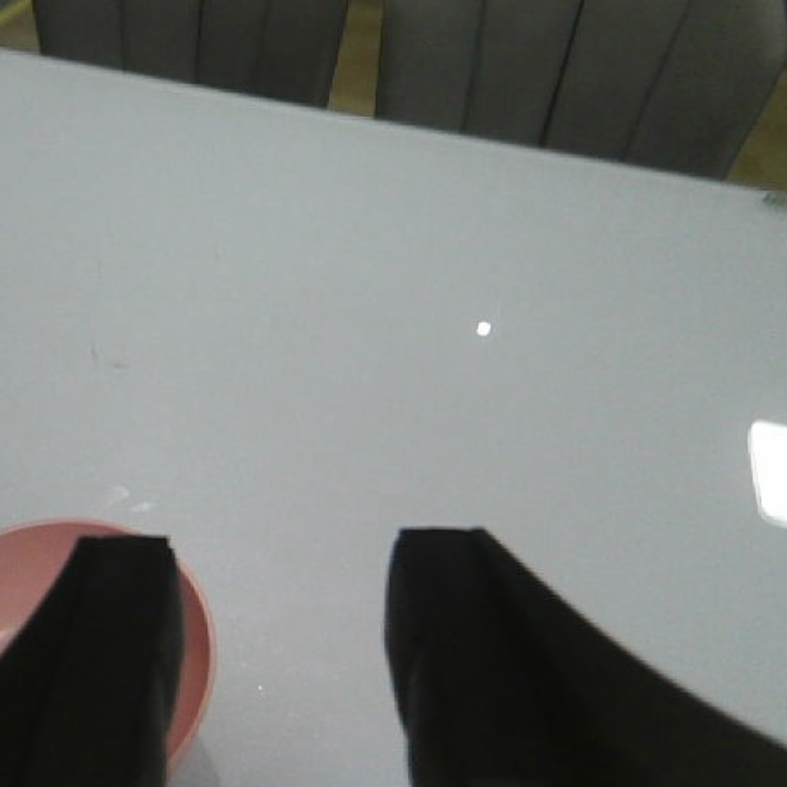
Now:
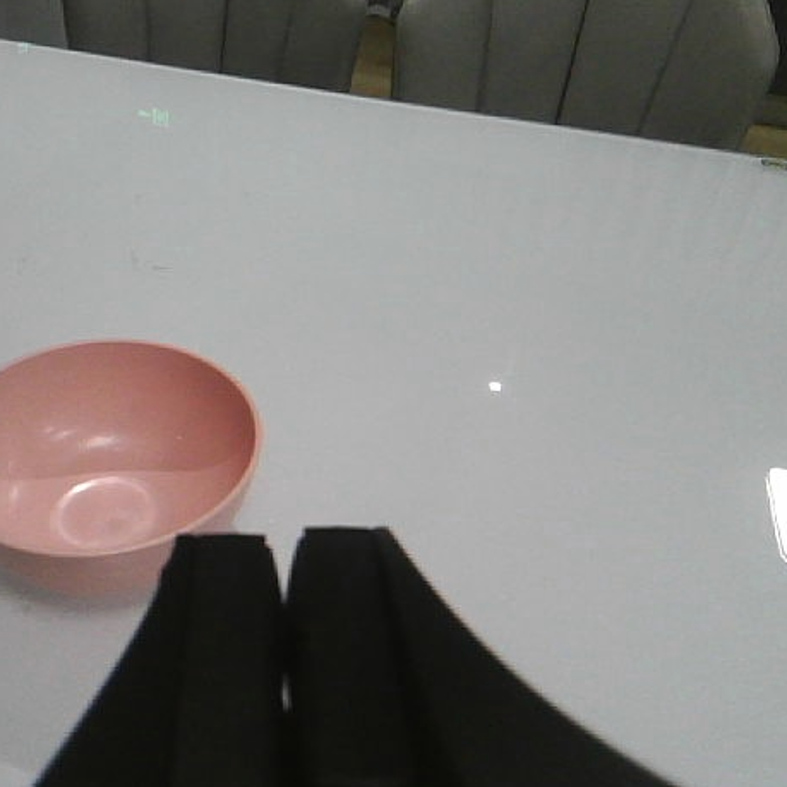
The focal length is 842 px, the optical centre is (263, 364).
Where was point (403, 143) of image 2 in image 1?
[384, 184]
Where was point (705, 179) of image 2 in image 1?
[703, 225]
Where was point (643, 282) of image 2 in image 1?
[634, 368]
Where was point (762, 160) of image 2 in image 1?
[764, 195]
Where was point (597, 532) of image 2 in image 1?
hidden
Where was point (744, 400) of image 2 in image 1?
[737, 527]
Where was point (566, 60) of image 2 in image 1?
[560, 50]
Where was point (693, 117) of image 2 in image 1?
[692, 116]
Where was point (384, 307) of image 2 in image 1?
[359, 412]
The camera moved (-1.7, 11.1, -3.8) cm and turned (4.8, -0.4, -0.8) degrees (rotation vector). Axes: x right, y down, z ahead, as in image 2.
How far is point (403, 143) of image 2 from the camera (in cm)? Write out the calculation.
In image 1: (384, 184)
Lens distortion: small
Without the rotation = (384, 184) rotated by (-4.8, 0.4, 0.8) degrees = (390, 258)
Disparity in y = 258 - 143 = 115 px
Pixels from centre = 258 - 364 = -106 px
Depth = (focal length * move down - pixels from centre * move ahead) / disparity = (842 * 11.1 - (-106) * (-3.8)) / 115 = (9346.2 - 402.8) / 115 = 8943.4 / 115 = 77.8 cm
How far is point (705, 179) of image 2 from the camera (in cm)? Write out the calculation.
In image 1: (703, 225)
Lens distortion: small
Without the rotation = (703, 225) rotated by (-4.8, 0.4, 0.8) degrees = (707, 302)
Disparity in y = 302 - 179 = 123 px
Pixels from centre = 302 - 364 = -62 px
Depth = (focal length * move down - pixels from centre * move ahead) / disparity = (842 * 11.1 - (-62) * (-3.8)) / 123 = (9346.2 - 235.6) / 123 = 9110.6 / 123 = 74.1 cm
